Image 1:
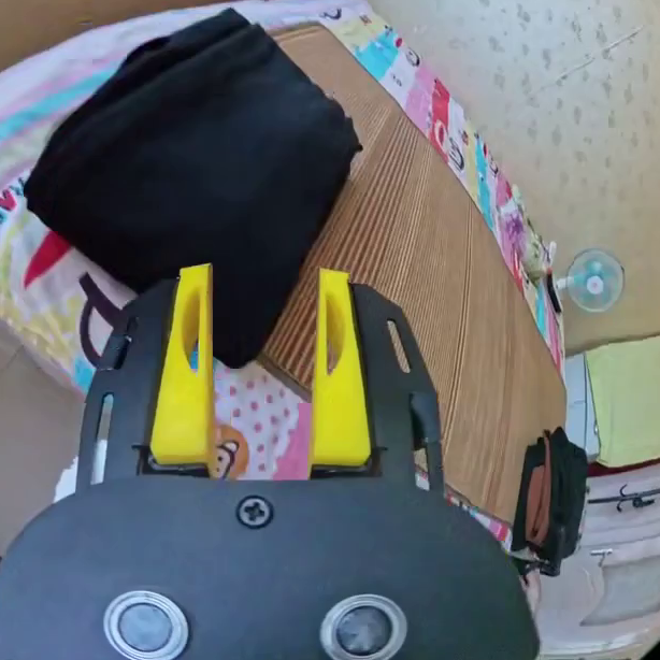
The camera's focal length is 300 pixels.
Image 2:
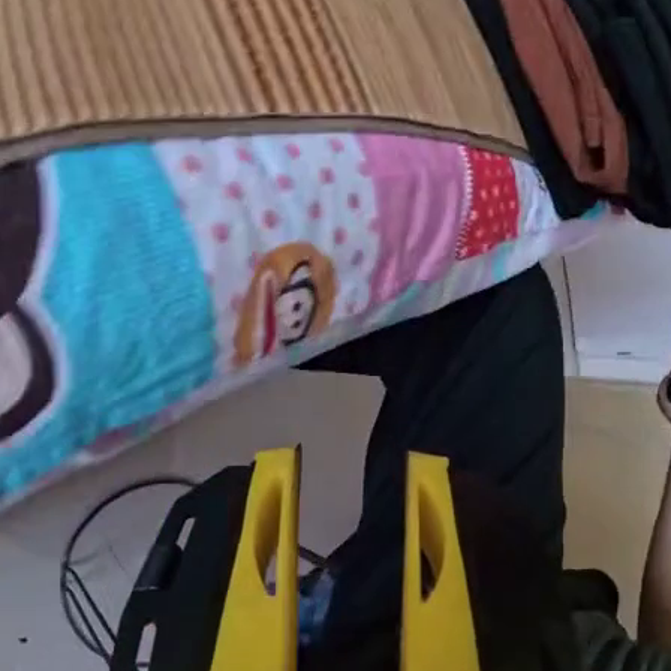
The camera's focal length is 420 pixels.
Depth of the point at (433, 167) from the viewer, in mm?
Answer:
302
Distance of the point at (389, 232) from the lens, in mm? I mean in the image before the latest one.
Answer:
617
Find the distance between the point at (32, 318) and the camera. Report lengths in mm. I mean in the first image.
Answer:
187
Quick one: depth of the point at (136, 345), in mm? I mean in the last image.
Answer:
180
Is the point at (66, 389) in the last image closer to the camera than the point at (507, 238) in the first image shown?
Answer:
yes
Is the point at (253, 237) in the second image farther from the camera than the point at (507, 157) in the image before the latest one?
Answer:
no
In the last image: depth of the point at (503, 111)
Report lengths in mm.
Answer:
407
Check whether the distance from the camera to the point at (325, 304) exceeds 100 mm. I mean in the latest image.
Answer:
yes
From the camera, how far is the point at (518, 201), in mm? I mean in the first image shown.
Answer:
1354
